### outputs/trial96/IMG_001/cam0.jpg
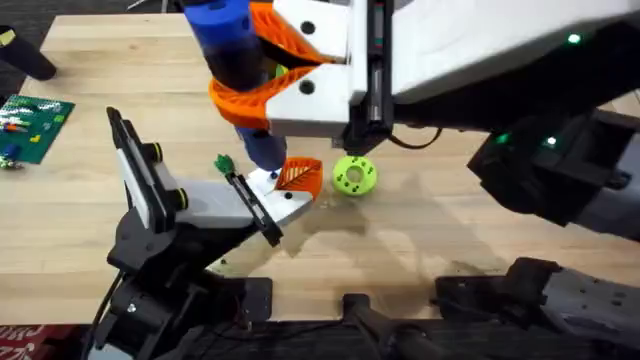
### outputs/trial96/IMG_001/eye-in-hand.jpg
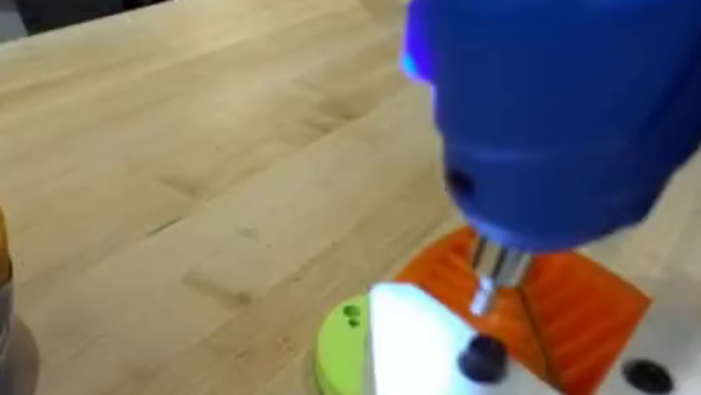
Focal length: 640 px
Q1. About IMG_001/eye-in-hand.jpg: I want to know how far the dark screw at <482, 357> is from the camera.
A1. 3.7 inches

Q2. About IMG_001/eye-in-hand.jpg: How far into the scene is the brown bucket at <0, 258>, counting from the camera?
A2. 9.8 inches

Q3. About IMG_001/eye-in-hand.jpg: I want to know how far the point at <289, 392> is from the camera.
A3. 13.0 inches

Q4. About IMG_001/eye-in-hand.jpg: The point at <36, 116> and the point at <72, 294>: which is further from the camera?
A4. the point at <36, 116>

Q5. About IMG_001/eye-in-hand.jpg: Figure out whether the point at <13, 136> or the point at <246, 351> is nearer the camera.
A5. the point at <246, 351>

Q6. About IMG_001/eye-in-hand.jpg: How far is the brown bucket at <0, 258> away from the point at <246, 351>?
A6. 5.5 inches

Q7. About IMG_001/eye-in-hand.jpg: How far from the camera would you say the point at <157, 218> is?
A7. 16.5 inches

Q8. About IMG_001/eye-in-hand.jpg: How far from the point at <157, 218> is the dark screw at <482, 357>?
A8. 14.1 inches

